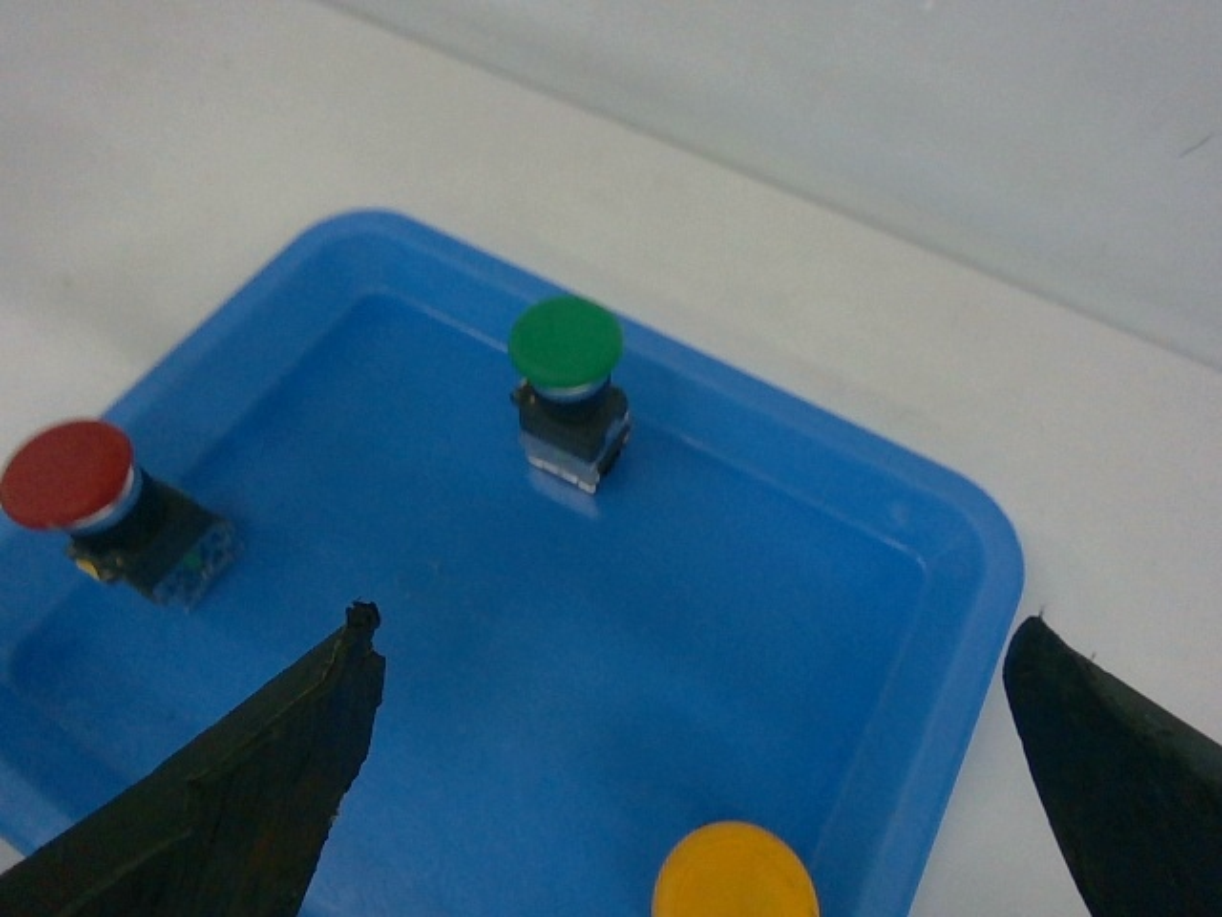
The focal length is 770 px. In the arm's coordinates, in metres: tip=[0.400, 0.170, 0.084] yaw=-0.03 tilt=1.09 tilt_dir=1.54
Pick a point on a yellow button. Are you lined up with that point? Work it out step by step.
Yellow button: at (732, 868)
Spot straight below the gripper: (655, 836)
Error right in the image ≈ 0.016 m
Error up in the image ≈ -0.016 m
Image right, in the arm's axes = (cos(yaw), sin(yaw)) = (cos(-0.03), sin(-0.03)) = (1.000, -0.030)
Image up, in the arm's axes = (-sin(yaw), cos(yaw)) = (0.030, 1.000)
Move = error right × image right + error up × image up = 0.016 × (1.000, -0.030) + (-0.016) × (0.030, 1.000) = (0.016, -0.016) m
Target = tip + move = (0.400, 0.170) + (0.016, -0.016) = (0.416, 0.154) m
Length of the move = √(0.016² + (-0.016)²) = 0.023 m
Lined up (within 0.02 m)? 0.023 ≥ 0.02, so no
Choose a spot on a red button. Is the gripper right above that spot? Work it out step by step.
Red button: at (65, 476)
Spot straight below the gripper: (655, 836)
Error right in the image ≈ -0.182 m
Error up in the image ≈ 0.087 m
Image right, in the arm's axes = (cos(yaw), sin(yaw)) = (cos(-0.03), sin(-0.03)) = (1.000, -0.030)
Image up, in the arm's axes = (-sin(yaw), cos(yaw)) = (0.030, 1.000)
Move = error right × image right + error up × image up = -0.182 × (1.000, -0.030) + 0.087 × (0.030, 1.000) = (-0.179, 0.092) m
Target = tip + move = (0.400, 0.170) + (-0.179, 0.092) = (0.221, 0.262) m
Length of the move = √((-0.179)² + 0.092²) = 0.201 m
Lined up (within 0.02 m)? 0.201 ≥ 0.02, so no
